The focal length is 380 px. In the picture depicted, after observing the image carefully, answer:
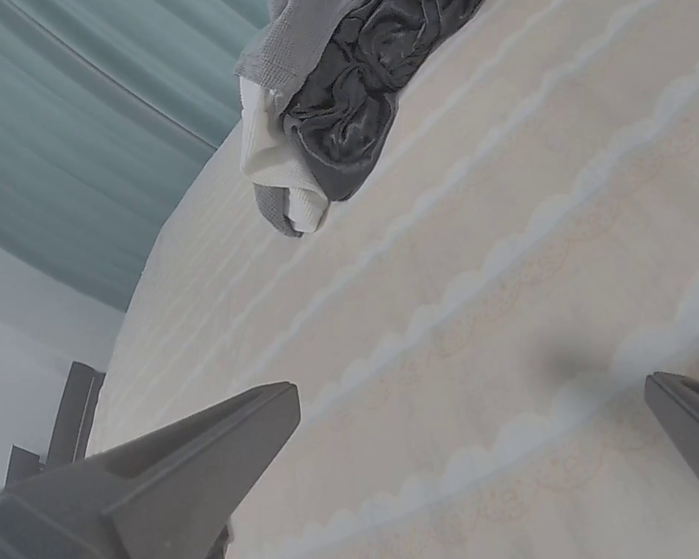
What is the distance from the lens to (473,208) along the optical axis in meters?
0.201

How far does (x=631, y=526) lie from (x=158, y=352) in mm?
750

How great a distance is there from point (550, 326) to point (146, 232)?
95.34 inches

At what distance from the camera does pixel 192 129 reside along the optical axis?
170.4 centimetres

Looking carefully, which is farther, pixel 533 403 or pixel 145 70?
pixel 145 70

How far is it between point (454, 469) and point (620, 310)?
0.312 ft

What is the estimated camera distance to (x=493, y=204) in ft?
0.618

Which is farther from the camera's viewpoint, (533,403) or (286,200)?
(286,200)

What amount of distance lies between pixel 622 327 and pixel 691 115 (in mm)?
97

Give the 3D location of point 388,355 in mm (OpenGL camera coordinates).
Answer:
(20, -42, -215)

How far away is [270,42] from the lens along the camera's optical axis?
0.288 metres

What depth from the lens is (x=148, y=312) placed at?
0.995 meters

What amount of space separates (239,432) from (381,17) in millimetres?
356

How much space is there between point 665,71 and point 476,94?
0.138 meters

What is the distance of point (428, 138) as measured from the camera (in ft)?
0.870

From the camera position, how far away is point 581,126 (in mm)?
155

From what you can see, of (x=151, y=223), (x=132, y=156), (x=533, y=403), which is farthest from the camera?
(x=151, y=223)

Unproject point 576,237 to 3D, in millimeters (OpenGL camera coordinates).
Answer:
(95, 15, -141)

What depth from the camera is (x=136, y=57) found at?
4.675 feet

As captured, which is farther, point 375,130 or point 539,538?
point 375,130

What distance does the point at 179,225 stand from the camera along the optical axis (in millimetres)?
1208

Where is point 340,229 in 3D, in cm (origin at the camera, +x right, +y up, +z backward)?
(-0.8, 4.0, -31.8)

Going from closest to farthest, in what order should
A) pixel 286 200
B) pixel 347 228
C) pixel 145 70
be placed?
pixel 347 228 → pixel 286 200 → pixel 145 70
